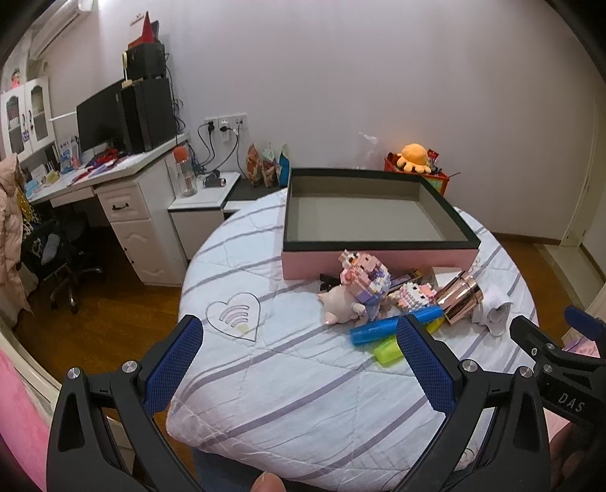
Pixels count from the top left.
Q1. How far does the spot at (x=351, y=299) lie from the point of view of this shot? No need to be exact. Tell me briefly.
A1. Somewhere near 9 inches.

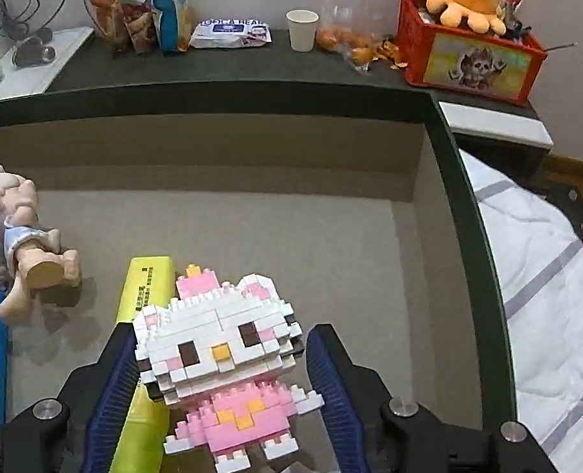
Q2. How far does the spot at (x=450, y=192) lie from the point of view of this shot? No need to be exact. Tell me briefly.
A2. Somewhere near 6 inches.

